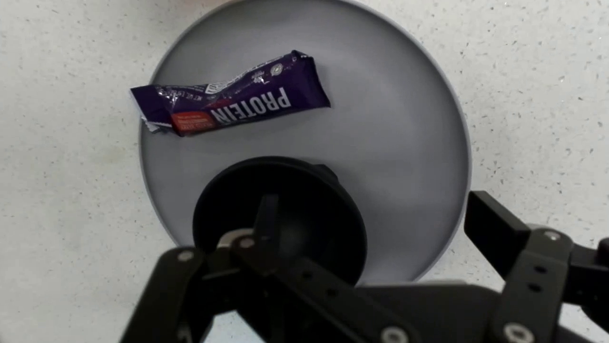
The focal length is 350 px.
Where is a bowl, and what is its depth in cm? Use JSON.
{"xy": [316, 215], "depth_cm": 22.9}
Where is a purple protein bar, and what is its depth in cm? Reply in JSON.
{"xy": [247, 102], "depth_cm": 24.7}
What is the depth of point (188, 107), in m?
0.26
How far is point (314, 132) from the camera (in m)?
0.27
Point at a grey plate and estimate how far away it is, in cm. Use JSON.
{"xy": [404, 119], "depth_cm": 25.6}
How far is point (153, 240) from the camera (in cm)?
34.7
